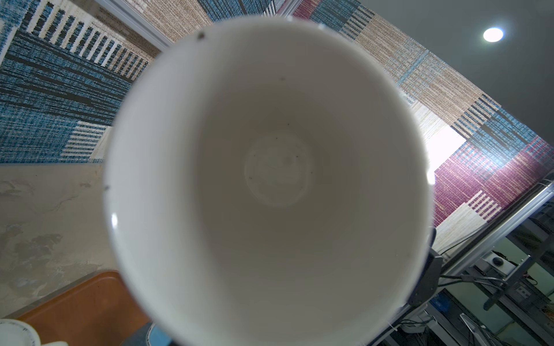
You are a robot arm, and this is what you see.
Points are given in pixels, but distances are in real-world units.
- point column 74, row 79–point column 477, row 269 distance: 124.1 cm.
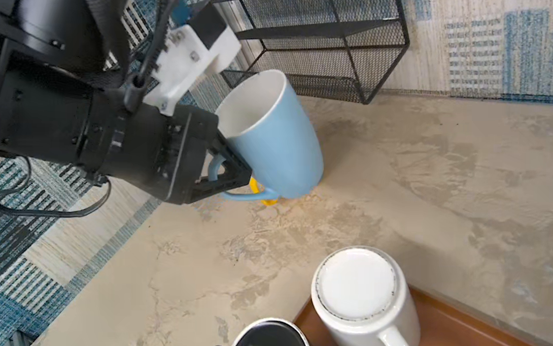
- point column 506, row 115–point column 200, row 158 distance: 44.0 cm.
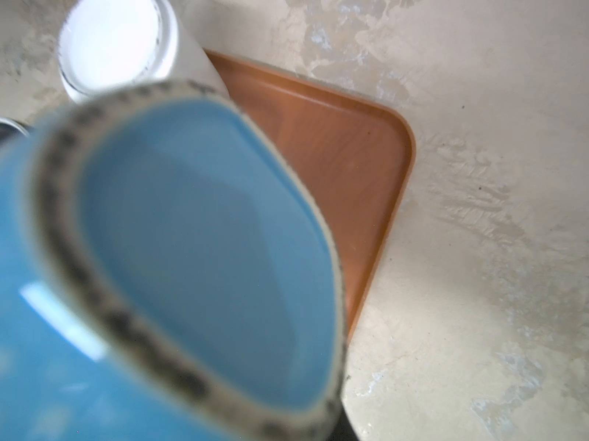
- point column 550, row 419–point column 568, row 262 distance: 10.0 cm.
